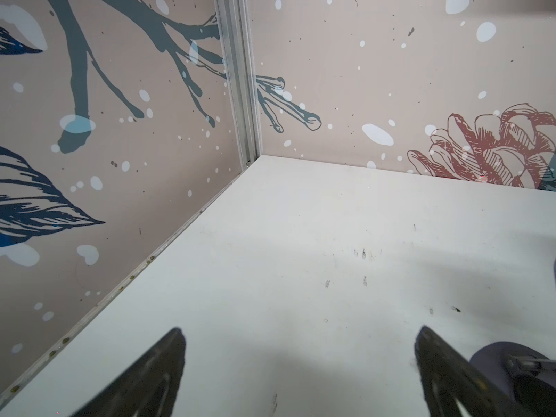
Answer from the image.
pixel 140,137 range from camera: 0.323 m
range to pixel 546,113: 0.325 m
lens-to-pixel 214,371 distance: 0.192 m
